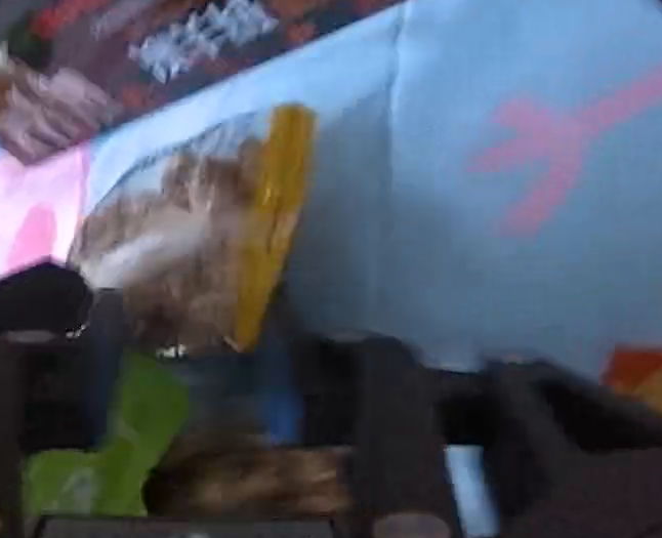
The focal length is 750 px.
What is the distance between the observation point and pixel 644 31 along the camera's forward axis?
134mm

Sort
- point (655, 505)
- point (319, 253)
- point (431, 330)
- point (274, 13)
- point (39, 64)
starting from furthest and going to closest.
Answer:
1. point (39, 64)
2. point (274, 13)
3. point (319, 253)
4. point (431, 330)
5. point (655, 505)

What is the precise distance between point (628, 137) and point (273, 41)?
0.108 meters

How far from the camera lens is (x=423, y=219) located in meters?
0.150

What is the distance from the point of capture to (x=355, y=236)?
0.160 metres

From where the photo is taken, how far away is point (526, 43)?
152 mm

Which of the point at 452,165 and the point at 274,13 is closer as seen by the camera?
the point at 452,165

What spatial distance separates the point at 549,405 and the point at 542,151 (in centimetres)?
6.6

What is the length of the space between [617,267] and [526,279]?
0.66 inches

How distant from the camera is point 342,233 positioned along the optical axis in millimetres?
162

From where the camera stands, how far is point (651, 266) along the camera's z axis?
4.57 inches

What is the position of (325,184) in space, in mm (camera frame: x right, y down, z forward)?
(-1, -19, 172)

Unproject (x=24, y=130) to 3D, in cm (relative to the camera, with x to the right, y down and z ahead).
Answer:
(-11.3, -5.0, 26.3)

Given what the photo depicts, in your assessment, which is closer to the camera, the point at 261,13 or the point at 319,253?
the point at 319,253

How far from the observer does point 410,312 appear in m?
0.143

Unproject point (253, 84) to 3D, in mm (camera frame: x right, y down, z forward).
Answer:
(-21, -52, 209)

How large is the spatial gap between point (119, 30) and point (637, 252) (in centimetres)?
15.8

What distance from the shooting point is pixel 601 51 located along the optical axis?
13.9 cm

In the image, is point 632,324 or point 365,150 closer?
point 632,324

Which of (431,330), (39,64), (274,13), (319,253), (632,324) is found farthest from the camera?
(39,64)

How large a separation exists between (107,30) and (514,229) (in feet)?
0.452

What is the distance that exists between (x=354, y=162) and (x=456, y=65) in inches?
1.24

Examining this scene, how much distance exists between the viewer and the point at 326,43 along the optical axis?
19.6cm
